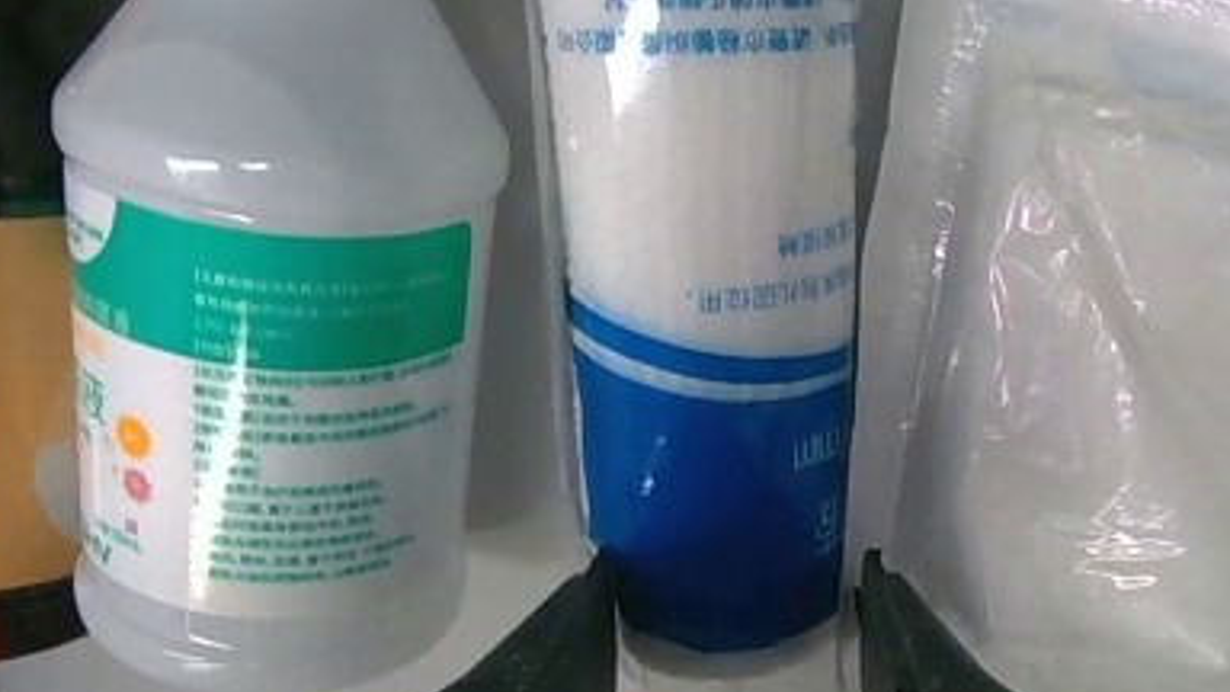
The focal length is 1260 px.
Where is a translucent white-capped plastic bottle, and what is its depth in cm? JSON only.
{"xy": [277, 129], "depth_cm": 12.0}
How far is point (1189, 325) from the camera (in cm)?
13.2
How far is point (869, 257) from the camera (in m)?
0.140
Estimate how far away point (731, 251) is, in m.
0.124
